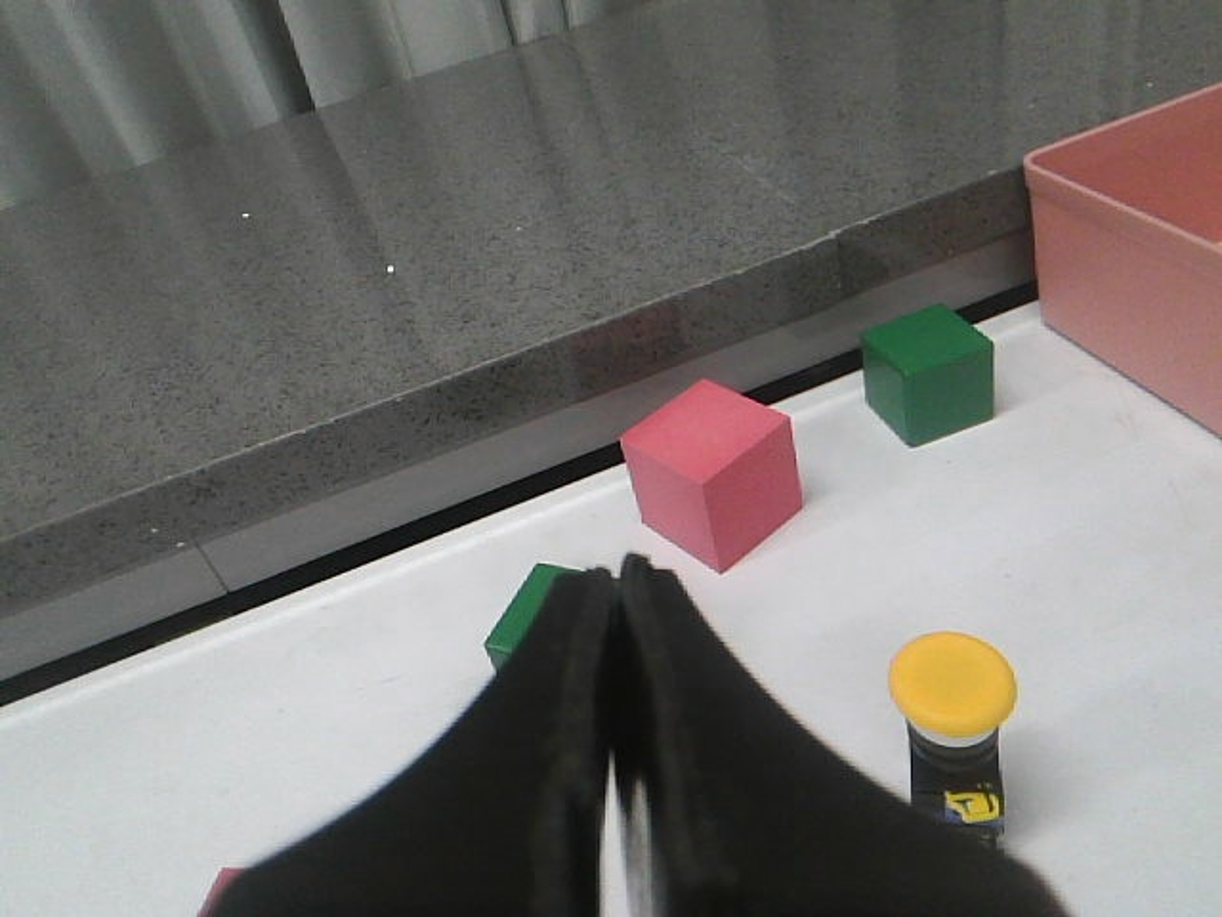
If you stood behind the lens, would the green cube @ (927, 363) be on your right compared to the pink cube @ (711, 459)?
yes
If I tell you to grab whichever is farther right in the image, which do you take, the green cube @ (927, 363) or the pink cube @ (711, 459)?
the green cube
